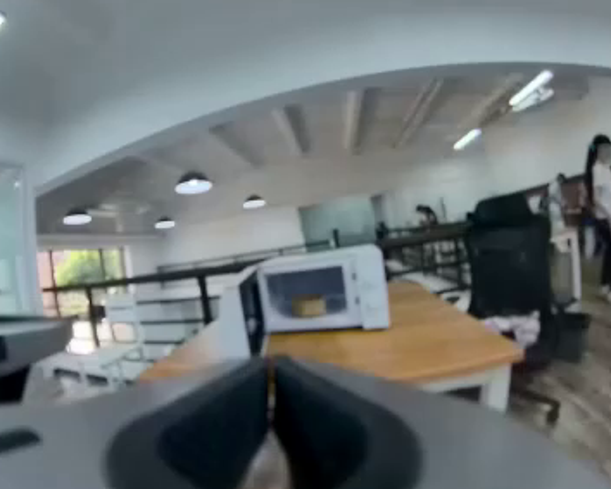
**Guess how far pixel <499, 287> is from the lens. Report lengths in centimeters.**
130.3 cm

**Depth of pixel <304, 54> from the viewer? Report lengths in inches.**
64.4 in

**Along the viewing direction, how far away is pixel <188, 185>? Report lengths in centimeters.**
342.7 cm

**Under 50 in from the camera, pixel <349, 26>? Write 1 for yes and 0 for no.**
0

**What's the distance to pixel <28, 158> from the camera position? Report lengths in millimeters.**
1830 mm

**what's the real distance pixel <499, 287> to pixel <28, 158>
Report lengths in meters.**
4.316 m

